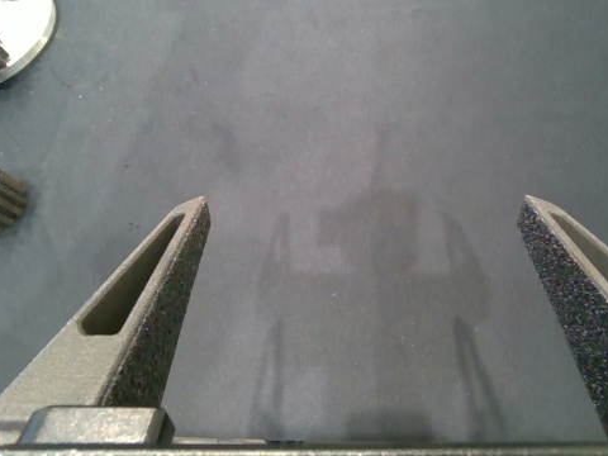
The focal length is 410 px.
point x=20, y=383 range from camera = 71 millimeters
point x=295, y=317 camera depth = 227 millimeters
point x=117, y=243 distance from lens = 257 millimeters
